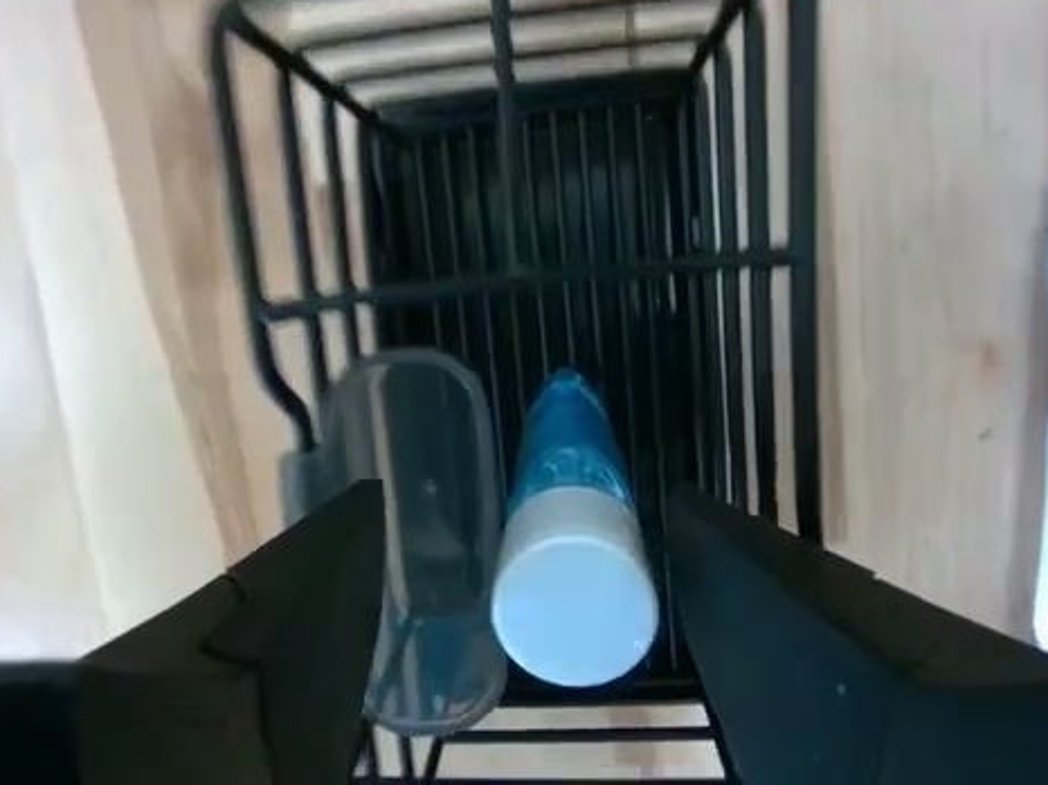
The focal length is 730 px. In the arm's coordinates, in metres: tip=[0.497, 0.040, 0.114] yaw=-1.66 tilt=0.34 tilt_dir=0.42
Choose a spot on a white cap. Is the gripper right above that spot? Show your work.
White cap: at (576, 603)
Going straight down, the gripper lands at: (528, 514)
Error right in the image ≈ 0.008 m
Error up in the image ≈ -0.009 m
Image right, in the arm's axes = (cos(yaw), sin(yaw)) = (cos(-1.66), sin(-1.66)) = (-0.089, -0.996)
Image up, in the arm's axes = (-sin(yaw), cos(yaw)) = (0.996, -0.089)
Move = error right · image right + error up · image up = 0.008 · (-0.089, -0.996) + (-0.009) · (0.996, -0.089) = (-0.010, -0.007) m
Goal = tip + move = (0.497, 0.040) + (-0.010, -0.007) = (0.487, 0.033) m
Distance to move = √((-0.010)² + (-0.007)²) = 0.012 m
Lined up (within 0.02 m)? 0.012 < 0.02, so yes
